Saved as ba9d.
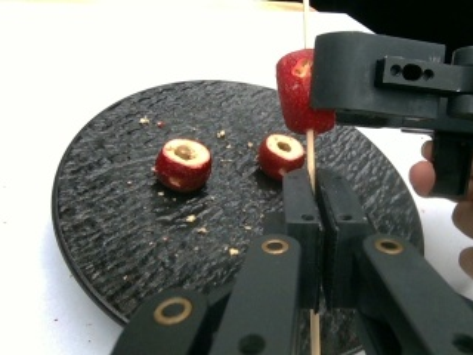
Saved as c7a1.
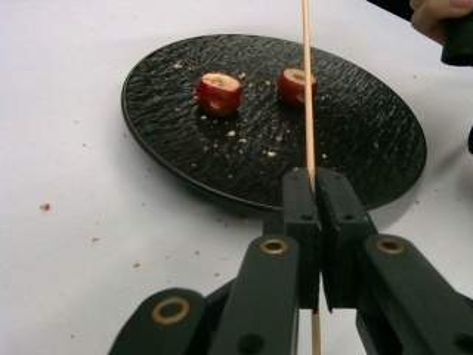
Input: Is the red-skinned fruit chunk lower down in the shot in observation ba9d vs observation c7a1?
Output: yes
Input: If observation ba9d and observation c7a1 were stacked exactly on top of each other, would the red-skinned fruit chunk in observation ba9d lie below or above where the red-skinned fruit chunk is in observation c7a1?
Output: below
